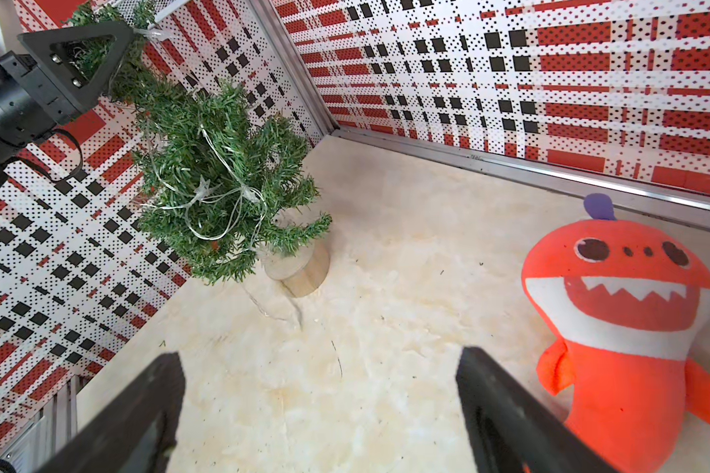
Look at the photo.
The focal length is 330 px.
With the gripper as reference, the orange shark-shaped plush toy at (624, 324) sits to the right.
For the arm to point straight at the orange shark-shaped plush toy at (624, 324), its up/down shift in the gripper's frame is 11 centimetres down.
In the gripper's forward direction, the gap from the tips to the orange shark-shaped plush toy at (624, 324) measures 12 centimetres.
